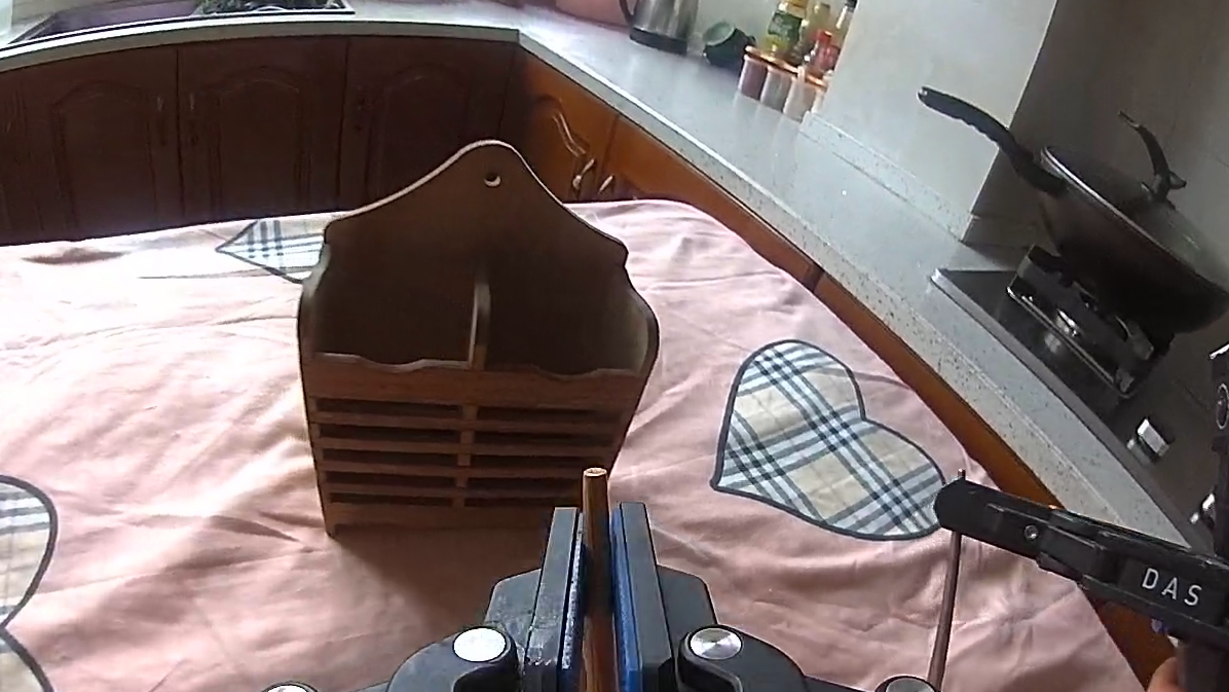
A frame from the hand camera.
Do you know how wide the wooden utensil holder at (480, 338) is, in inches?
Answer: 5.8 in
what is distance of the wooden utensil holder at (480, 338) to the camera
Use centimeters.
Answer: 24.3 cm
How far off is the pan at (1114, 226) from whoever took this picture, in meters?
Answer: 0.484 m
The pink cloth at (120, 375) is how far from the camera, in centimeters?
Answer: 33.1 cm
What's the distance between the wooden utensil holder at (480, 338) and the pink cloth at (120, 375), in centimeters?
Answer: 27.8 cm
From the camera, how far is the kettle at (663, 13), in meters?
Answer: 1.348 m
